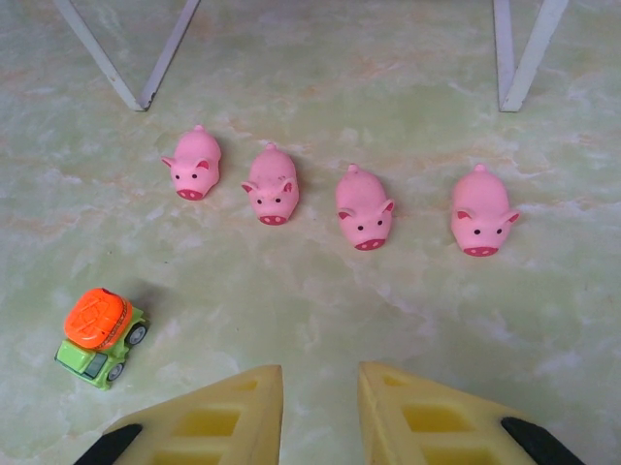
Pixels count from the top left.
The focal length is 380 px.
Determine whether pixel <247, 160> or pixel <262, 264> is closer to the camera.

Pixel <262, 264>

how far away is pixel <248, 396> from the camera in this shot

7.5 cm

depth from camera for pixel <114, 308>

19.4 cm

Next, the distance between pixel <124, 147> and pixel <262, 264>.

15.8 cm

